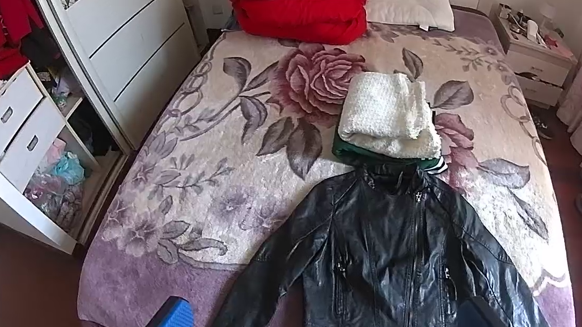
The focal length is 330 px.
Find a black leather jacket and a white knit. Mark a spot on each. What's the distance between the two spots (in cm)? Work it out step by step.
Black leather jacket: at (382, 263), depth ~ 44.7 cm
White knit: at (387, 113), depth ~ 50.1 cm
Offset across the image ~ 22.8 cm
Depth offset = 50.1 - 44.7 = 5.4 cm
Total distance = sqrt(offset across the image**2 + depth offset**2) = sqrt(22.8**2 + 5.4**2) = 23.4 cm
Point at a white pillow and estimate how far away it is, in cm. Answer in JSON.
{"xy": [408, 3], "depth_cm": 79.5}
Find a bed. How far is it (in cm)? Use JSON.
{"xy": [196, 173], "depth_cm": 54.7}
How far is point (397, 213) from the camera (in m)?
0.487
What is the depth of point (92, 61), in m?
0.604
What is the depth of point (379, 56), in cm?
72.3
